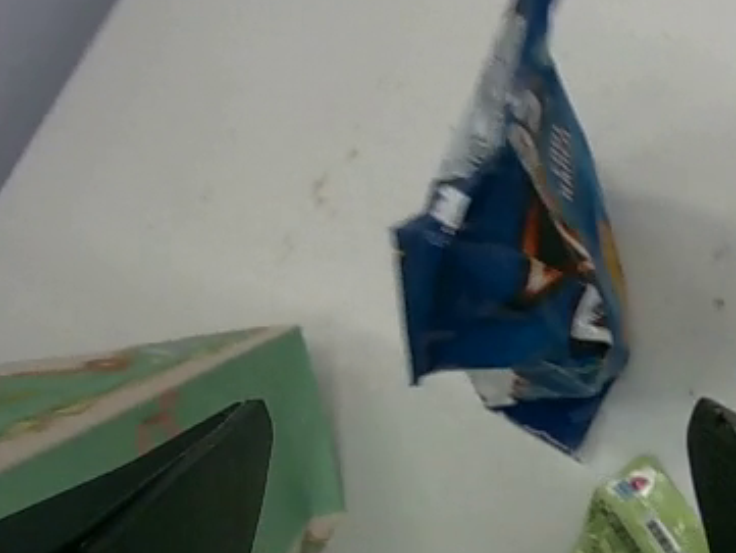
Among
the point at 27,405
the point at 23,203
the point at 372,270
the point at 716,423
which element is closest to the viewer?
the point at 716,423

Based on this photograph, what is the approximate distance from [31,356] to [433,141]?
0.338 meters

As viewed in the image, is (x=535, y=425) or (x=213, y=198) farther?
(x=213, y=198)

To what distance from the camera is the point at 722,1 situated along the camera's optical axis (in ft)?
1.451

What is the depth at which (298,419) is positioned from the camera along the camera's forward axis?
1.403 ft

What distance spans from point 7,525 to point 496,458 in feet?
1.140

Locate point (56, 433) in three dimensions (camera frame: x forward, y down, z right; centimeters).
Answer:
(27.9, 5.2, -10.2)

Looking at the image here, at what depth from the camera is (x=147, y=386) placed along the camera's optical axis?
1.080ft

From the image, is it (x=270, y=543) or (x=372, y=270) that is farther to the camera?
(x=372, y=270)

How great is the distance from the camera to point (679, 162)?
0.421 meters

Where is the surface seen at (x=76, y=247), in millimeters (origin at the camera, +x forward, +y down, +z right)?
(640, -21, -217)

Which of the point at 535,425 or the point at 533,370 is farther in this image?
the point at 535,425

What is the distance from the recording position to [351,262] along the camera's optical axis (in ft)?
1.664

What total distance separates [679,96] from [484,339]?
23.4cm

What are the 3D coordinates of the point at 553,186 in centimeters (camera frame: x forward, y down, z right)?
(29.6, -3.4, 7.0)

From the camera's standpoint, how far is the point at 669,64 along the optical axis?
0.445 meters

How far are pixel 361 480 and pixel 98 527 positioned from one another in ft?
1.215

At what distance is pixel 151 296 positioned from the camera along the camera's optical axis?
0.582 m

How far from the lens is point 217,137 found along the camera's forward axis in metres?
0.607

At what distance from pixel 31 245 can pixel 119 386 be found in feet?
1.253

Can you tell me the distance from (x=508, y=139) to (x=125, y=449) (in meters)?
0.175

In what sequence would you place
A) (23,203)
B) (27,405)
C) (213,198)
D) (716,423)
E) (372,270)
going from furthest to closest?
(23,203) → (213,198) → (372,270) → (27,405) → (716,423)

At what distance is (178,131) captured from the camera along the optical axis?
0.630 m
